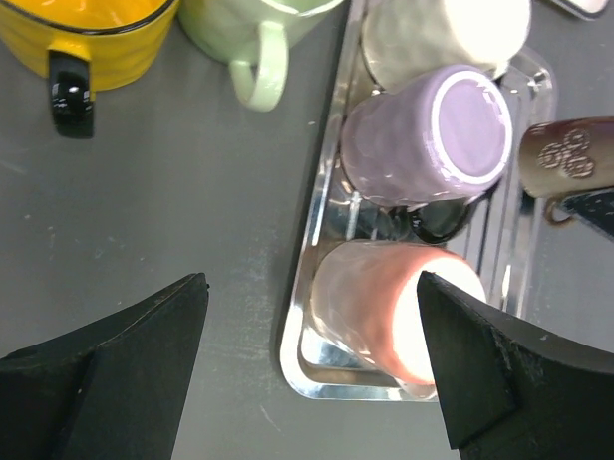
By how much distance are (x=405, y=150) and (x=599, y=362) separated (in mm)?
189

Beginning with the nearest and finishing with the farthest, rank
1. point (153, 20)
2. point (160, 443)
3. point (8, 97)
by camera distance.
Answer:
point (160, 443) → point (153, 20) → point (8, 97)

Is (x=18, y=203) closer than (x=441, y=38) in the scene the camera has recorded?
Yes

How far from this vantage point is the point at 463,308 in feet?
0.342

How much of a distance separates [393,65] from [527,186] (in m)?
0.163

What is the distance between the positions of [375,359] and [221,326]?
0.335 feet

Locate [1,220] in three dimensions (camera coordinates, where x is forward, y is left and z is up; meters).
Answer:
(0.205, 0.162, 0.005)

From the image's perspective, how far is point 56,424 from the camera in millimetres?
65

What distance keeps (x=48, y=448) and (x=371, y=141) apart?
9.40 inches

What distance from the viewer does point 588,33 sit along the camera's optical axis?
45.3cm

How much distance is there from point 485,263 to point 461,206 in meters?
0.133

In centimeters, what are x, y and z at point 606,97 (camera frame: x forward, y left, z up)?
(47.2, -36.7, 16.3)

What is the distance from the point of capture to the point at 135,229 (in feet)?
0.769

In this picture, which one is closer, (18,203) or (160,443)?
(160,443)

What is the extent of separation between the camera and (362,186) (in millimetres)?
294

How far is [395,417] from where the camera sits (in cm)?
32.4

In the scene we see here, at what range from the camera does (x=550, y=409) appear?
0.065 m

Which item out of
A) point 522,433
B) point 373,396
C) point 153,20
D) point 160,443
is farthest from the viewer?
point 373,396

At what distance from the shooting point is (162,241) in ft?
0.792

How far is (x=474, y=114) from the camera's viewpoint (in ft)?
0.800

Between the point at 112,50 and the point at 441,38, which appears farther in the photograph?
the point at 441,38

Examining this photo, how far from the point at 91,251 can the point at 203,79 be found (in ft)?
0.419

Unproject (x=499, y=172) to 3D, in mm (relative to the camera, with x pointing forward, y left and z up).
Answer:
(250, -125, 37)
